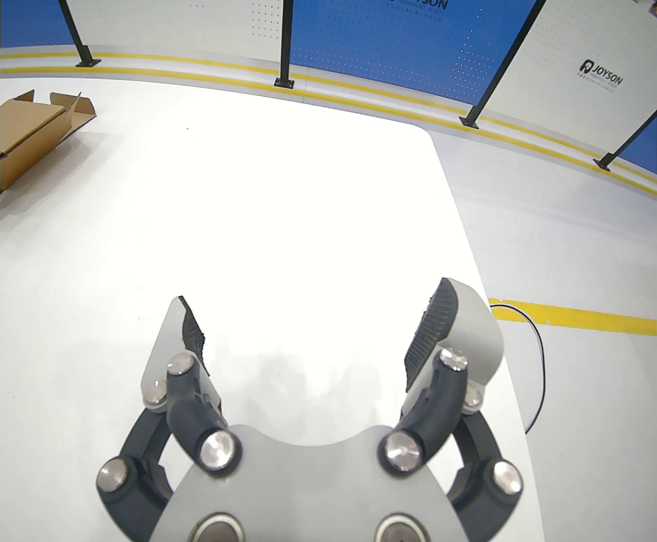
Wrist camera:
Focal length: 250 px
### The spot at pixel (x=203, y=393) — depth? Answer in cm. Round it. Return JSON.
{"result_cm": 8}

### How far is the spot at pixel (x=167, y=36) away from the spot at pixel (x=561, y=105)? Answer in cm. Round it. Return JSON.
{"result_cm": 295}

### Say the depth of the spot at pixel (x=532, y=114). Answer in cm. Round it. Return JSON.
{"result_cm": 183}

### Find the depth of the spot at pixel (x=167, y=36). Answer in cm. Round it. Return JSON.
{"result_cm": 159}

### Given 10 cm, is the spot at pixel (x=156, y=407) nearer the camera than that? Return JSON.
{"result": true}

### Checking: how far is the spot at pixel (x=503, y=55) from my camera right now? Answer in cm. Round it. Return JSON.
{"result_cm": 150}

